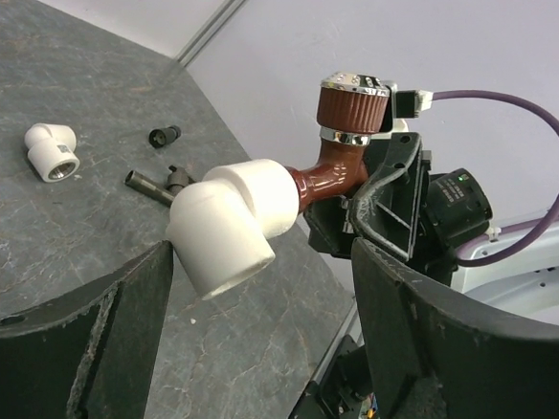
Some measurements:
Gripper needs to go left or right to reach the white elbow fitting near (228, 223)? left
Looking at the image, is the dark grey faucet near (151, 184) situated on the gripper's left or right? left
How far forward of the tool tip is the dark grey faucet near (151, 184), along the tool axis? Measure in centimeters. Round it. about 24 centimetres
